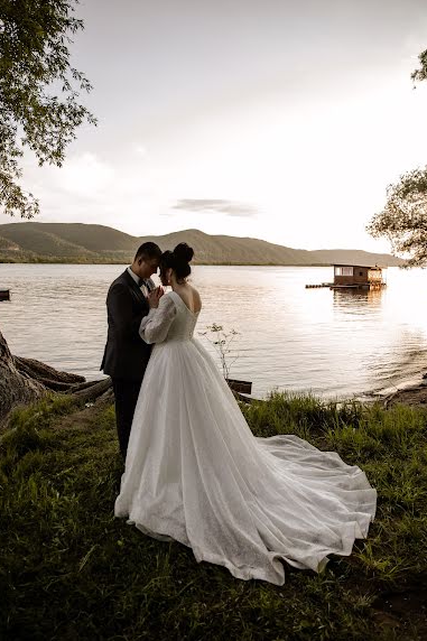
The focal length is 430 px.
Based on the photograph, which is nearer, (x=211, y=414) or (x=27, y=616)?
(x=27, y=616)

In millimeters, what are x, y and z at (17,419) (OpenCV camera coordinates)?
(-3586, 1814, 7959)

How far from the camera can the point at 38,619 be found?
326 centimetres

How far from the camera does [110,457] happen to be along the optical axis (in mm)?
6299

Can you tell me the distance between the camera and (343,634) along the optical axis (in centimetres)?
316

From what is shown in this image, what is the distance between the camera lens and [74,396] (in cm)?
955

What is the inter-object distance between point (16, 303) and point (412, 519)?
46.1 meters

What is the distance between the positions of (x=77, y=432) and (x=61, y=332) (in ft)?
73.0

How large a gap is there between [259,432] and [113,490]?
3.02 m

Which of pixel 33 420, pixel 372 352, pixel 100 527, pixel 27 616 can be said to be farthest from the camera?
pixel 372 352

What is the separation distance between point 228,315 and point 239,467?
37.2 meters

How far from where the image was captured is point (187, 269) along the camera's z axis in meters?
4.80

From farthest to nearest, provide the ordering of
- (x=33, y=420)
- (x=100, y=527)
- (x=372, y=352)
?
(x=372, y=352), (x=33, y=420), (x=100, y=527)

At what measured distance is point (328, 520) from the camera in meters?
4.56

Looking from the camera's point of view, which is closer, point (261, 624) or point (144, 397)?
point (261, 624)

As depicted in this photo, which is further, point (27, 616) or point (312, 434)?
point (312, 434)

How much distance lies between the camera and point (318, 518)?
15.0ft

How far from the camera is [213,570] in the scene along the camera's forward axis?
12.7 ft

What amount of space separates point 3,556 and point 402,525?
3888 mm

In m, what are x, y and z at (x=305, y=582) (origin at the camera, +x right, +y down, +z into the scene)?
(0.78, 2.23, 3.72)

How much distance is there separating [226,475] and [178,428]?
2.29 ft

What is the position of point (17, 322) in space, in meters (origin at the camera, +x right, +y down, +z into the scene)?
(-14.58, 0.13, 32.30)

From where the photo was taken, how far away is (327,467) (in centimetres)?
588
